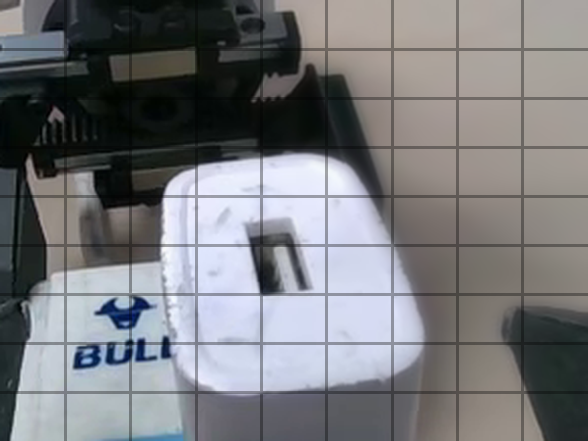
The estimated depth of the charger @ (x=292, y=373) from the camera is 75 millimetres.
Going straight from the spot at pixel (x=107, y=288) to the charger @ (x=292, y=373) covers 78 millimetres.
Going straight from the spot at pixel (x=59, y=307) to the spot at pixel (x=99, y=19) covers 61 millimetres.
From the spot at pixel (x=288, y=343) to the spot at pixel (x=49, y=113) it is 115 millimetres.
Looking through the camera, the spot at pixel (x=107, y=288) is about 145 millimetres away.
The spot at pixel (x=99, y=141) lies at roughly 185 millimetres from the camera.
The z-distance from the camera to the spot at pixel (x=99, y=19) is 163 millimetres.
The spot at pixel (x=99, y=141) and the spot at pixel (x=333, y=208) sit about 107 millimetres from each other.
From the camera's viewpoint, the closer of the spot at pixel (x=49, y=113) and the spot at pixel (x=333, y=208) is the spot at pixel (x=333, y=208).
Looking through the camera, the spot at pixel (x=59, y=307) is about 142 millimetres away.
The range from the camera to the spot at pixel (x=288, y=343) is 78 millimetres.
